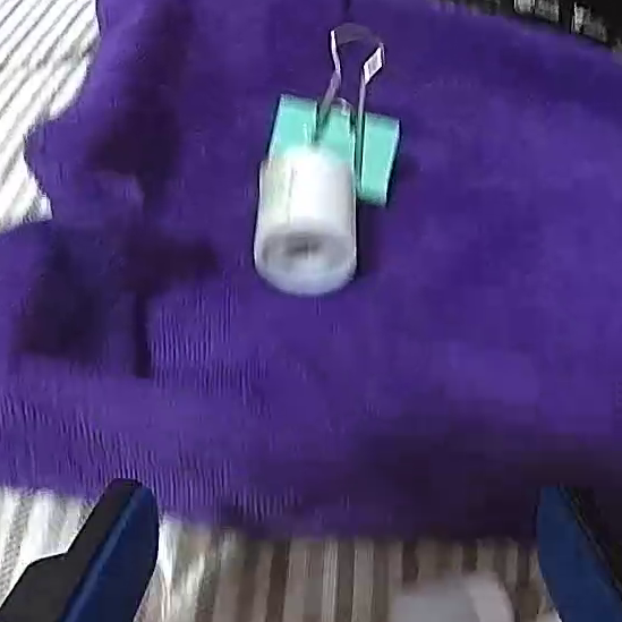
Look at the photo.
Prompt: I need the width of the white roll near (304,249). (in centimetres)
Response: Just about 2.7 cm.

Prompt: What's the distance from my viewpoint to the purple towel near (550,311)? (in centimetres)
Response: The depth is 22.3 cm.

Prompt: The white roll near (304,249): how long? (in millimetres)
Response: Somewhere around 43 mm.

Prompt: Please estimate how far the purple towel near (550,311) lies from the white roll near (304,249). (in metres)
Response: The distance is about 0.086 m.

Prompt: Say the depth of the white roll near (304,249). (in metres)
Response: Depth: 0.192 m.

